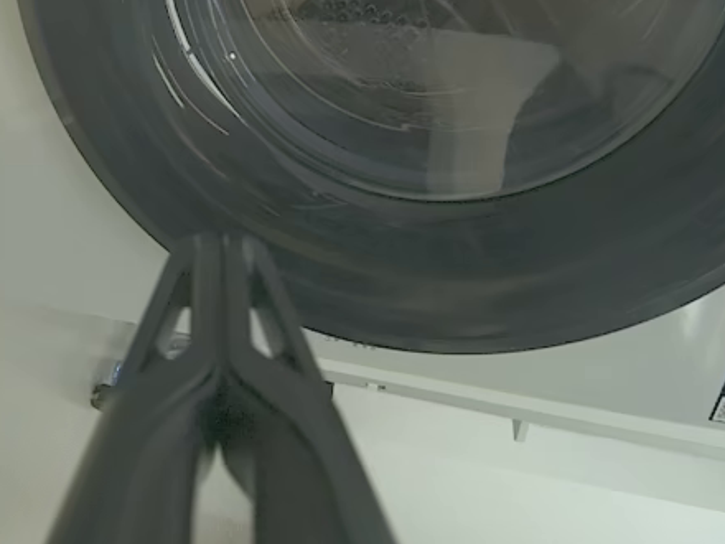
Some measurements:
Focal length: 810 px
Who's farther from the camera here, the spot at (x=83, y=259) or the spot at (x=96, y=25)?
The spot at (x=83, y=259)
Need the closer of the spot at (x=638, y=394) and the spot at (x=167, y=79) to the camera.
The spot at (x=167, y=79)
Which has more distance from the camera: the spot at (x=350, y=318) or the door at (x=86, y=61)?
The spot at (x=350, y=318)
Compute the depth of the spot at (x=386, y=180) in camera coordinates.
510 mm
